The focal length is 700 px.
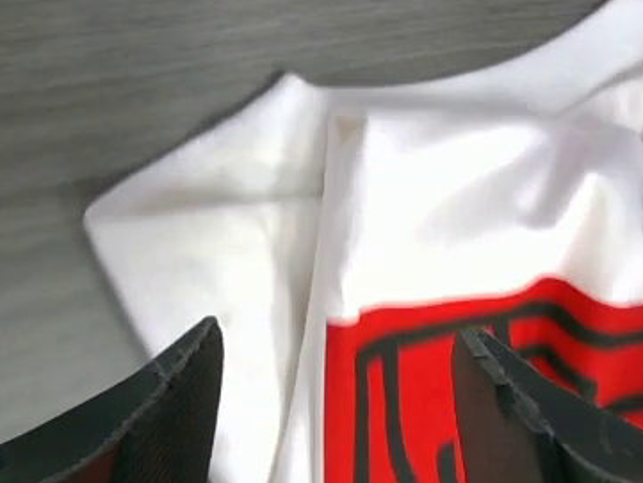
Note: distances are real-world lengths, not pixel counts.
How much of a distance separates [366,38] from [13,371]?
0.468 ft

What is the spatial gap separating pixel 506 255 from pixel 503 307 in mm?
20

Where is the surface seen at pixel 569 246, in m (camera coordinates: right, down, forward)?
(0.082, 0.002, 0.227)

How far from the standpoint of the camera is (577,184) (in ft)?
0.73

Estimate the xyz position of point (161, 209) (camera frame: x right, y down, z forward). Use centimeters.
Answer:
(-4.6, -0.9, 20.2)

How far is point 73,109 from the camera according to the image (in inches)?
7.39

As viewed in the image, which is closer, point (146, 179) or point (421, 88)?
point (146, 179)

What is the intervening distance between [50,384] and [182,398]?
0.369 feet

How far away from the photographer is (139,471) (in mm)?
86

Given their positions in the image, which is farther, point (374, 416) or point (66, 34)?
point (374, 416)

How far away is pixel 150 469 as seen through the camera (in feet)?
0.30

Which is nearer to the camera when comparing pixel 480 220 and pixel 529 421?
pixel 529 421

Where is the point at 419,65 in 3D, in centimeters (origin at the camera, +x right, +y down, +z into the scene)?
(3.3, -5.8, 23.0)

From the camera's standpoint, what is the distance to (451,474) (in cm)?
24.1

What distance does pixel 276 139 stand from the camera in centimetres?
21.3

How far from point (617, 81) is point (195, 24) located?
0.16 metres

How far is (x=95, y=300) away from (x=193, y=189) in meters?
0.04

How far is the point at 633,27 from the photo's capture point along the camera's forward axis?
0.866 feet

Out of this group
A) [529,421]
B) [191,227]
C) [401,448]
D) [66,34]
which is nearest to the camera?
[529,421]

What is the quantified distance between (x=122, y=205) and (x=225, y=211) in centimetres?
2.9

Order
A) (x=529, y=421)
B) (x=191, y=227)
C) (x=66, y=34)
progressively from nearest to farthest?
(x=529, y=421), (x=66, y=34), (x=191, y=227)

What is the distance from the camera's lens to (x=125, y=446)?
0.08m

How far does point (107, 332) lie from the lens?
0.678 ft
